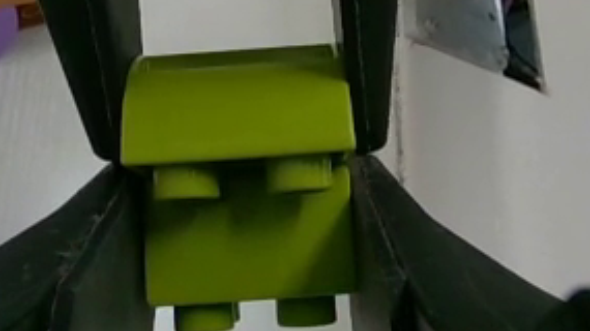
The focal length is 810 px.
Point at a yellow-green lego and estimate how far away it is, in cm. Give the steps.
Position in the image: (245, 137)
Edge pixels: (232, 51), (249, 299)
Size in pixels = sqrt((249 - 232)^2 + (299 - 51)^2) = 249 px
True size: about 3.7 cm
Distance = focal length * true size / size in pixels = 810 * 3.7 / 249 = 12.0 cm
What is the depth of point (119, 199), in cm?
11.6
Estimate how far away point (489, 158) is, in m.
0.494
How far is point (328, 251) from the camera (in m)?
0.122
